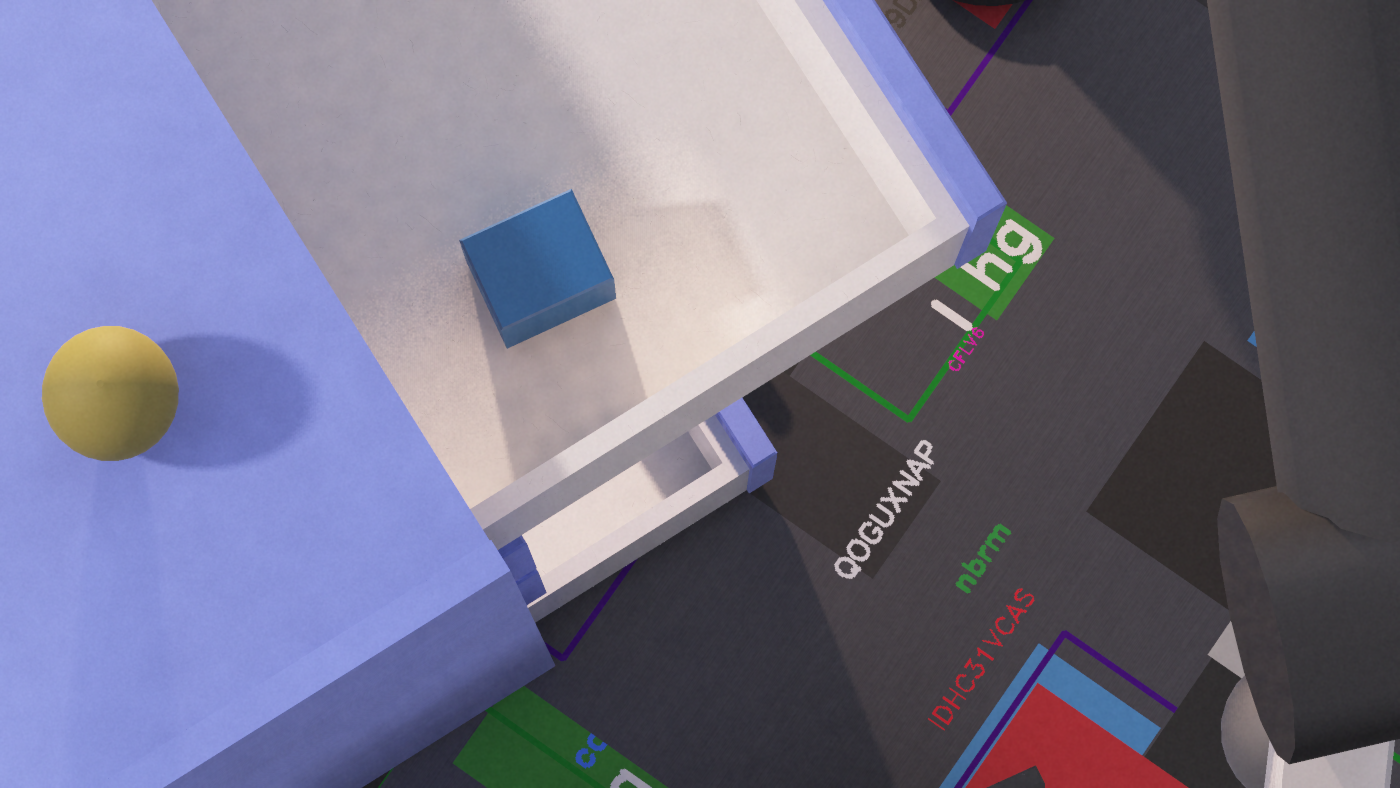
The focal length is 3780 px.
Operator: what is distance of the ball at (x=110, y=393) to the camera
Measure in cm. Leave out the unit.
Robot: 117
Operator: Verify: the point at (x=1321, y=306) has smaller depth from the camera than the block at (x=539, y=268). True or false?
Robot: true
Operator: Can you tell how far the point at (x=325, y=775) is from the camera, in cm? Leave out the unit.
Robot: 148
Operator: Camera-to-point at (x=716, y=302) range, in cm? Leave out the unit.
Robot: 133
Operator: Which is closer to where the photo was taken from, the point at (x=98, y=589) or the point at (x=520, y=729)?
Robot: point at (x=98, y=589)
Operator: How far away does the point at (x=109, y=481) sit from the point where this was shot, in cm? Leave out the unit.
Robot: 121
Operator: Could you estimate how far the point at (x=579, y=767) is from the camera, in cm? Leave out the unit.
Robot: 163
